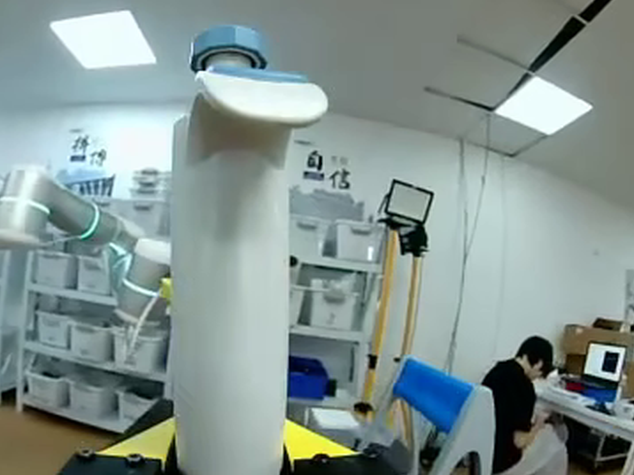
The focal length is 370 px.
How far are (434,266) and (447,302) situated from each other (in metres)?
0.293

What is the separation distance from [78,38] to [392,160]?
8.148 ft

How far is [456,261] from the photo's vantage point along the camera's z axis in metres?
2.893

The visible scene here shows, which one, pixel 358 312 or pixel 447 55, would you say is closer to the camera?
pixel 447 55

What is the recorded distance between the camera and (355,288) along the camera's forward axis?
8.563 feet

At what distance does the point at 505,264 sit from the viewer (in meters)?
2.965

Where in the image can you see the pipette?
(232,353)

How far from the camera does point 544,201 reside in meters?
3.140

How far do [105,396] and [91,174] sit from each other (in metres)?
1.806

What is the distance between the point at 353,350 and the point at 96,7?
289.1 centimetres

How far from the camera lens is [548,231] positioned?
3.089m

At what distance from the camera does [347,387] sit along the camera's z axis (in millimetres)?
2569

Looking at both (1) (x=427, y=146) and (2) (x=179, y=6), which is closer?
(2) (x=179, y=6)

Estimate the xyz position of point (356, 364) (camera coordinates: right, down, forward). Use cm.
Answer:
(30.9, 88.7, 256.8)

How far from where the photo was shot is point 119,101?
2814 mm

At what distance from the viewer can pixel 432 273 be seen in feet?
9.354

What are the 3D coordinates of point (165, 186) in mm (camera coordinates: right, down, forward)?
(-928, -334, 2187)

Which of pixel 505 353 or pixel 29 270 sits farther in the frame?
pixel 505 353
